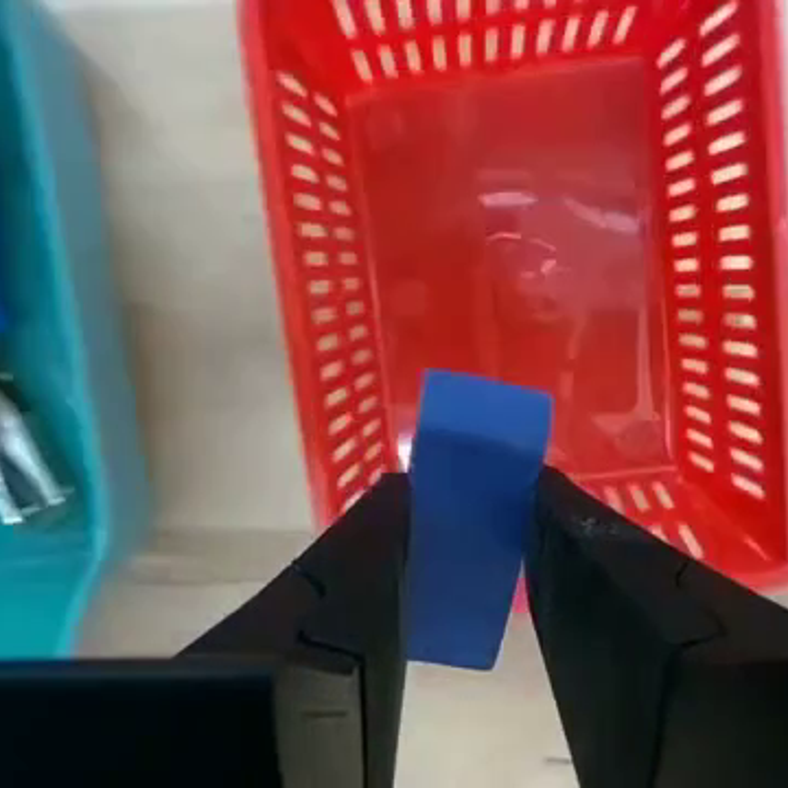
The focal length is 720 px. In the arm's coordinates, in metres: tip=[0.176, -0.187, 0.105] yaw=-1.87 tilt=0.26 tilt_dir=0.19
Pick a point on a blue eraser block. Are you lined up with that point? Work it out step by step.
Blue eraser block: pixel (487, 419)
Spot straight below the gripper: (481, 514)
Gap right in the picture: about 0.001 m
Gap up in the picture: about 0.016 m
Picture right, in the arm's axes = (cos(yaw), sin(yaw)) = (cos(-1.87), sin(-1.87)) = (-0.295, -0.956)
Picture up, in the arm's axes = (-sin(yaw), cos(yaw)) = (0.956, -0.295)
Move = gap right * picture right + gap up * picture up = 0.001 * (-0.295, -0.956) + 0.016 * (0.956, -0.295) = (0.015, -0.006) m
Goal = tip + move = (0.176, -0.187) + (0.015, -0.006) = (0.191, -0.193) m
Distance to move = sqrt(0.015^2 + (-0.006)^2) = 0.016 m
Lined up (within 0.02 m)? 0.016 < 0.02, so yes
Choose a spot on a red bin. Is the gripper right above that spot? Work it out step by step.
Red bin: pixel (526, 145)
Spot straight below the gripper: (481, 514)
Gap right in the picture: about 0.009 m
Gap up in the picture: about 0.077 m
Picture right, in the arm's axes = (cos(yaw), sin(yaw)) = (cos(-1.87), sin(-1.87)) = (-0.295, -0.956)
Picture up, in the arm's axes = (-sin(yaw), cos(yaw)) = (0.956, -0.295)
Move = gap right * picture right + gap up * picture up = 0.009 * (-0.295, -0.956) + 0.077 * (0.956, -0.295) = (0.071, -0.031) m
Goal = tip + move = (0.176, -0.187) + (0.071, -0.031) = (0.247, -0.218) m
Distance to move = sqrt(0.071^2 + (-0.031)^2) = 0.077 m
Lined up (within 0.02 m)? 0.077 >= 0.02, so no
